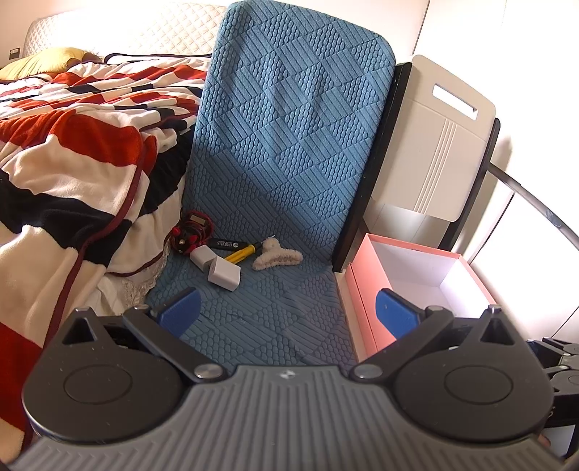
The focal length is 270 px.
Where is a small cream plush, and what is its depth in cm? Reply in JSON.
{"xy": [274, 255], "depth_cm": 54.9}
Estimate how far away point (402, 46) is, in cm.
121.3
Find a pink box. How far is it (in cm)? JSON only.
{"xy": [425, 275], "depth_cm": 63.4}
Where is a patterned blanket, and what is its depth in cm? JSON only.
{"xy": [91, 179], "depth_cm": 31.5}
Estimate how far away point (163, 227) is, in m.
0.439
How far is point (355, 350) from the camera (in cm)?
43.6
